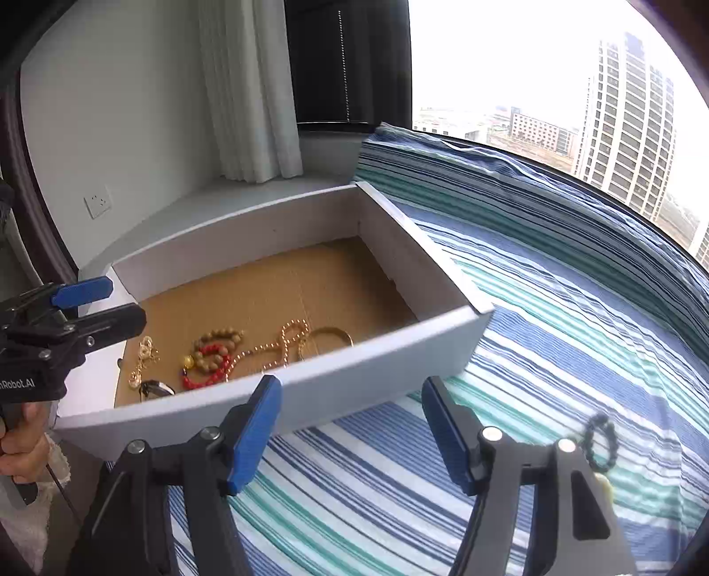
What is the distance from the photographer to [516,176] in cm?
42.4

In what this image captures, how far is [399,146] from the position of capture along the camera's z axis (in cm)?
55.4

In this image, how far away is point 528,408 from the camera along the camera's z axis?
0.24 meters

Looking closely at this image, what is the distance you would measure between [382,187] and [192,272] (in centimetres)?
46.1

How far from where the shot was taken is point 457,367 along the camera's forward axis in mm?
275

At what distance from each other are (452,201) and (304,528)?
60.2cm

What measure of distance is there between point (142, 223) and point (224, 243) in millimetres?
621

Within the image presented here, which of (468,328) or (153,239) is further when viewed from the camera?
(153,239)

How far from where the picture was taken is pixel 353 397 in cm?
23.9

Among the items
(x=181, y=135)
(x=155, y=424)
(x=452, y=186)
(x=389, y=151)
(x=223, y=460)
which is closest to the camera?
(x=223, y=460)

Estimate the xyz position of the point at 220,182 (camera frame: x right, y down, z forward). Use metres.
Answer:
(-0.473, -0.446, 0.833)

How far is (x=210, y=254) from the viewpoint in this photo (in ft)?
1.35

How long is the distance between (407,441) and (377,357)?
0.11 metres

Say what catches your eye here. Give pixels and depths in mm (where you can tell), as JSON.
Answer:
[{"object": "striped bedding", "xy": [554, 310], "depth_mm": 335}, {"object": "small gold chain", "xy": [142, 355]}, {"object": "box wall", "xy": [377, 368], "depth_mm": 213}, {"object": "black bead bracelet", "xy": [601, 443]}]

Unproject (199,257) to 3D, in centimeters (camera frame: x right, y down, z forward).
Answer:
(-25.6, -8.1, 40.6)

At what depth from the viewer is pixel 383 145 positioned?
570 mm

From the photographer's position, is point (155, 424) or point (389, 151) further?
point (389, 151)

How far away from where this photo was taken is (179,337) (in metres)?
0.34
